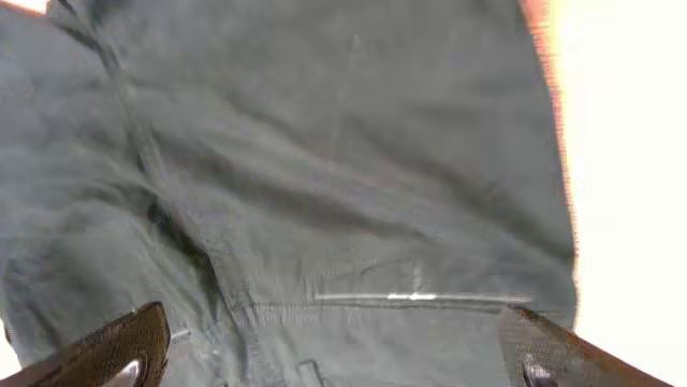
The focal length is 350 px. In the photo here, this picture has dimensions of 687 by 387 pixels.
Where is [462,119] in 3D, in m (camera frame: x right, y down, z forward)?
(0.067, -0.040, 0.191)

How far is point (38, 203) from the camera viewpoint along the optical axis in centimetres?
30.7

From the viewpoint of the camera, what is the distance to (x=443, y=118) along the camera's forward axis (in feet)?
0.64

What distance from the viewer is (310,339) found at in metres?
0.24

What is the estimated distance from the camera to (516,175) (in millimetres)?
188

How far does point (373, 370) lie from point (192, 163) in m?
0.19

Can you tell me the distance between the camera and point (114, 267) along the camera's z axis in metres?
0.29

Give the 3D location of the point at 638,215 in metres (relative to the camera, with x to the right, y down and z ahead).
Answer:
(0.151, 0.012, 0.174)

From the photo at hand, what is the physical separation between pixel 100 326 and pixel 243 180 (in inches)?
8.24

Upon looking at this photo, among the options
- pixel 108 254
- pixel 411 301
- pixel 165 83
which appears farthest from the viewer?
pixel 108 254

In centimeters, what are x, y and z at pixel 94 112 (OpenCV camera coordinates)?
(-19.1, -6.2, 26.9)

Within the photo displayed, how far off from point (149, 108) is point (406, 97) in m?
0.18

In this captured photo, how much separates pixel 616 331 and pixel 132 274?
337 millimetres

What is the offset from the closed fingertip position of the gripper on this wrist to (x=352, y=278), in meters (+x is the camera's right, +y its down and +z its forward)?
(0.008, 0.022, 0.133)

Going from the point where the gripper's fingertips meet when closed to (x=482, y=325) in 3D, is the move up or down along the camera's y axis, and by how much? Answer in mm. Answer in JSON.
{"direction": "down", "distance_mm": 45}

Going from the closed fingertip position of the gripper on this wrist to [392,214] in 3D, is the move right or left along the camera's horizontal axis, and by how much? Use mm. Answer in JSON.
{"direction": "right", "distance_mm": 32}

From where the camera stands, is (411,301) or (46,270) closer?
(411,301)

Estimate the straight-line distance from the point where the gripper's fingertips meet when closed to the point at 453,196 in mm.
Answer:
128

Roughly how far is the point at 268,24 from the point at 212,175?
0.11 meters

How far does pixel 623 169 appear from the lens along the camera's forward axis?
17.3 cm

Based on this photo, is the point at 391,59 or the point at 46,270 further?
the point at 46,270

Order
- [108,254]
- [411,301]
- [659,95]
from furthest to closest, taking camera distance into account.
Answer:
1. [108,254]
2. [411,301]
3. [659,95]

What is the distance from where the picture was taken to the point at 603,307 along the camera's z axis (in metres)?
0.19

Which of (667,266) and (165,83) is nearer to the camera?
(667,266)

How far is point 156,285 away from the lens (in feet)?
0.91

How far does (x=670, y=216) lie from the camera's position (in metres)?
0.17

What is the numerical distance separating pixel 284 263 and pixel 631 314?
7.96 inches
